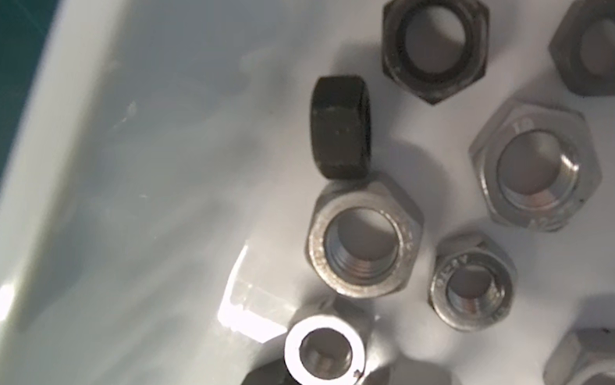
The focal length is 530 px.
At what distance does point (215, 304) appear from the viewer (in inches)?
5.24

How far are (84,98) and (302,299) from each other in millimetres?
75

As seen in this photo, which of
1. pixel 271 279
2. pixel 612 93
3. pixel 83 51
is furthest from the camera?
pixel 271 279

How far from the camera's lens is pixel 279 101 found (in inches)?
4.71

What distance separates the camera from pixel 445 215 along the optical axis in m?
0.118

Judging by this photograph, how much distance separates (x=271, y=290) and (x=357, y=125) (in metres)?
0.047

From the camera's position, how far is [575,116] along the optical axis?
0.331 feet

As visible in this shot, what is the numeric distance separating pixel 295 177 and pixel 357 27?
0.110 ft

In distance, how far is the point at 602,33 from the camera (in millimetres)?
101

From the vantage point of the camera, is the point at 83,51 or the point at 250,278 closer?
the point at 83,51

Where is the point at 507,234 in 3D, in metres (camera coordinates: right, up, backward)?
(0.047, -0.009, -0.115)

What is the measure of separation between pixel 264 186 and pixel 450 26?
0.052 m

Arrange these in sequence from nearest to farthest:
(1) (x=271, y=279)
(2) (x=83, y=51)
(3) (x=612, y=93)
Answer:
(2) (x=83, y=51) → (3) (x=612, y=93) → (1) (x=271, y=279)

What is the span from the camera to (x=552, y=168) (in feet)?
0.354

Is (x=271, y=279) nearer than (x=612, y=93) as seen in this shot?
No

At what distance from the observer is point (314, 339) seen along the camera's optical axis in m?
0.125

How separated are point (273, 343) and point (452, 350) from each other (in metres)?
0.045

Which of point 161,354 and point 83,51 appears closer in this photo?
point 83,51

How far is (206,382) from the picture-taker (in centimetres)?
13.8

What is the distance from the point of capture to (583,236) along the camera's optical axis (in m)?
0.112

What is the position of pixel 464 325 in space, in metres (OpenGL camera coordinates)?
(0.037, -0.029, -0.116)

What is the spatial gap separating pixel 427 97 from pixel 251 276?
58mm

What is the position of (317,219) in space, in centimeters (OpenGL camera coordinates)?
(0.3, -0.6, -11.4)
